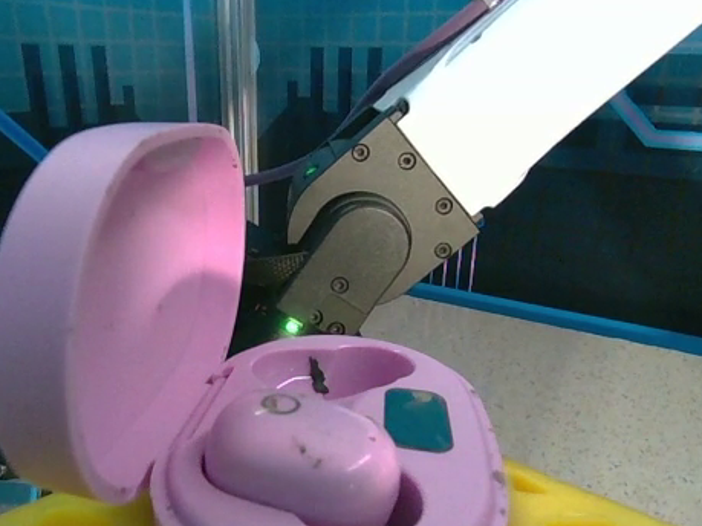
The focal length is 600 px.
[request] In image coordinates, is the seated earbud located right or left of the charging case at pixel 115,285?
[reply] right
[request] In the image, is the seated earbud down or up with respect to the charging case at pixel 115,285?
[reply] down
